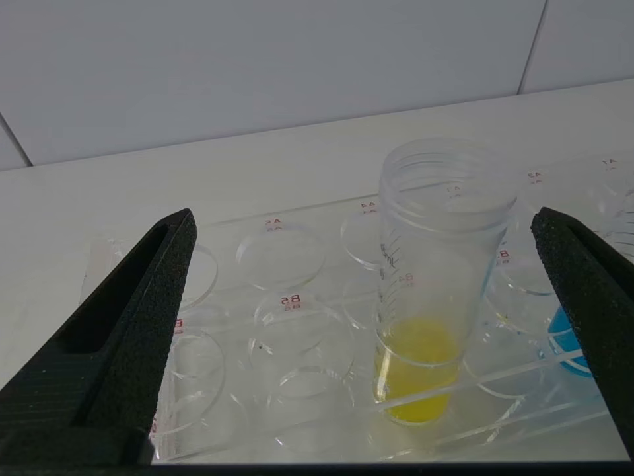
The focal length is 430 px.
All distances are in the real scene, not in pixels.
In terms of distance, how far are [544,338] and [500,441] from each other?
0.06 m

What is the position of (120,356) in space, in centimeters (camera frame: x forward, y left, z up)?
(7.4, 3.4, -2.0)

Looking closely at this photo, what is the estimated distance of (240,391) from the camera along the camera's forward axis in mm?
190

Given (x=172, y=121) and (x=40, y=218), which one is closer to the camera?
(x=40, y=218)

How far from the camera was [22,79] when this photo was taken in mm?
274

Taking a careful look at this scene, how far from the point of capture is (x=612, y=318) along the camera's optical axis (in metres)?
0.08

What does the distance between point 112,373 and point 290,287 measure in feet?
0.52

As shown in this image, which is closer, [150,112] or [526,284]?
[526,284]

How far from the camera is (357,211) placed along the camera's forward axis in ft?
0.88

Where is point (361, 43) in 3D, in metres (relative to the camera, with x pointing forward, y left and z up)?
(0.303, -0.032, 0.139)

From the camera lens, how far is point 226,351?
0.20m

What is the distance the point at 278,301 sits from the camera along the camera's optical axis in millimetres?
223

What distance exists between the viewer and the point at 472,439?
17.1 centimetres

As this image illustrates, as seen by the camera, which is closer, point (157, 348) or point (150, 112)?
point (157, 348)

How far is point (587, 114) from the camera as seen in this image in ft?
1.10

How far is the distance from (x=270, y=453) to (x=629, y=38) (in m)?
0.42

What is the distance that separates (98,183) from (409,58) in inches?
9.56

